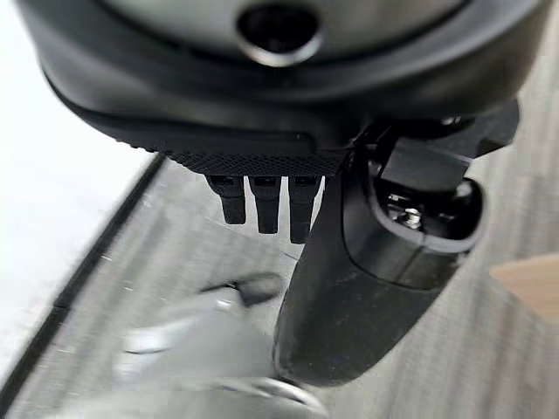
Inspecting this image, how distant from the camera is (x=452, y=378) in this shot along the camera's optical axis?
0.505 m

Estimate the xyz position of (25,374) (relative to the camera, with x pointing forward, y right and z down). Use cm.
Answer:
(41.9, -43.1, 25.0)

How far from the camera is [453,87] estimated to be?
0.159 ft

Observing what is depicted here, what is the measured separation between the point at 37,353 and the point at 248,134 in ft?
1.960

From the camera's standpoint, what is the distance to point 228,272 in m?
0.494

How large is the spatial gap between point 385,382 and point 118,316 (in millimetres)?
498

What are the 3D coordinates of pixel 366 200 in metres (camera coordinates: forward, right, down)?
(0.061, 0.017, -0.005)

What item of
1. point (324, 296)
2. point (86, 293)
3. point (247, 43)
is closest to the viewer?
point (247, 43)

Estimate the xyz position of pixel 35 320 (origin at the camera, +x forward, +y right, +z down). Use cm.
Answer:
(41.2, -40.3, 15.9)

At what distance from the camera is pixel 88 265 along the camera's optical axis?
466 millimetres

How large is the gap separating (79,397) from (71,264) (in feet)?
0.718

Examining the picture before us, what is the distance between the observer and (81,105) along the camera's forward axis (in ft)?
0.179

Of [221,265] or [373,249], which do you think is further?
[221,265]

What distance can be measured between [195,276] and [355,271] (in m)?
0.471

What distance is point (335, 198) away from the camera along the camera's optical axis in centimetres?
7.1

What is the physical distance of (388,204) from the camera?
62 mm

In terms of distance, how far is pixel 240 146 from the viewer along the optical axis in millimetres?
63

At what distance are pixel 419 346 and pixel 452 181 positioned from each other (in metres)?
0.561

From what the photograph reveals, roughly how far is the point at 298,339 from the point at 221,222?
44.9 cm

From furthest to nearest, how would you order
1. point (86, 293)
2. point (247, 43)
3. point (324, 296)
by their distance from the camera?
point (86, 293) → point (324, 296) → point (247, 43)

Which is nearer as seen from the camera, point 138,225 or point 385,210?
point 385,210

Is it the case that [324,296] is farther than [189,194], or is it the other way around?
[189,194]

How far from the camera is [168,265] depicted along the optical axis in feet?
1.596
